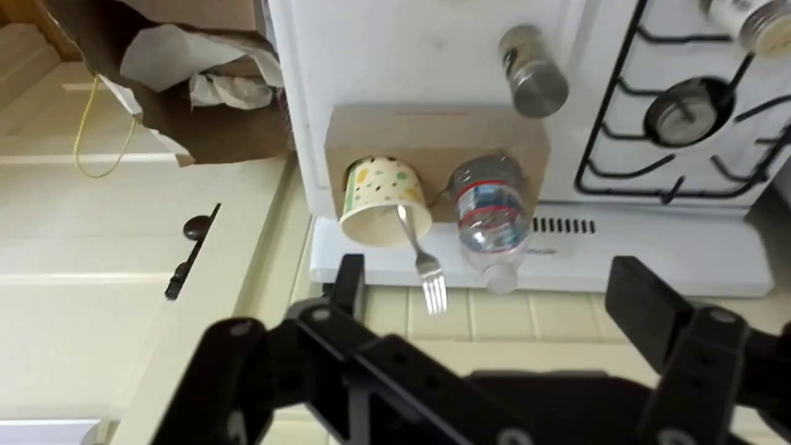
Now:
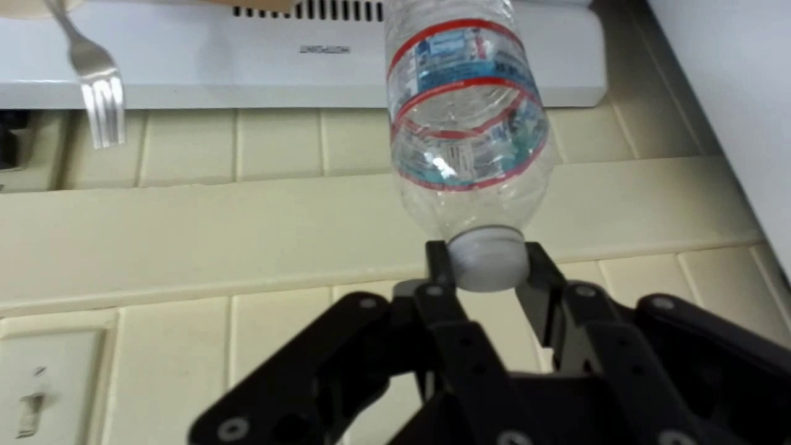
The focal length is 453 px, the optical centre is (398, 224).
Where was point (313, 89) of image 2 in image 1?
[530, 278]
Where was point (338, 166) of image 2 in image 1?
[547, 334]
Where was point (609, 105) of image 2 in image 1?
[776, 296]
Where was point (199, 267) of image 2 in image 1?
hidden
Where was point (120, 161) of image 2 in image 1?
[395, 319]
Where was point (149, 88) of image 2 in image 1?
hidden
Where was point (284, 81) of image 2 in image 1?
hidden
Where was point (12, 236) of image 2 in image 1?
hidden
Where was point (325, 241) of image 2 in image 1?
hidden
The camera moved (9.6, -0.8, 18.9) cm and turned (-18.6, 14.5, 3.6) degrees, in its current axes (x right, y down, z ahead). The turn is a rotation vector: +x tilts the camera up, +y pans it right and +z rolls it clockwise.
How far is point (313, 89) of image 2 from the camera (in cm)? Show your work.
Same point in image 1: (530, 278)
Lens distortion: small
Corrected for the turn = (530, 278) rotated by (18.6, -14.5, -3.6) degrees = (410, 125)
Parallax in x = 410 - 313 = 97 px
Pixels from centre = 410 - 398 = 12 px
Depth = (focal length * move right - pixels from centre * move ahead) / parallax = (453 * 9.6 - 12 * 18.9) / 97 = (4348.8 - 226.8) / 97 = 4122 / 97 = 42.5 cm
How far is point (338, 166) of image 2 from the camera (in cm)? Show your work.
Same point in image 1: (547, 334)
Lens distortion: small
Corrected for the turn = (547, 334) rotated by (18.6, -14.5, -3.6) degrees = (426, 177)
Parallax in x = 426 - 338 = 88 px
Pixels from centre = 426 - 398 = 28 px
Depth = (focal length * move right - pixels from centre * move ahead) / parallax = (453 * 9.6 - 28 * 18.9) / 88 = (4348.8 - 529.2) / 88 = 3819.6 / 88 = 43.4 cm
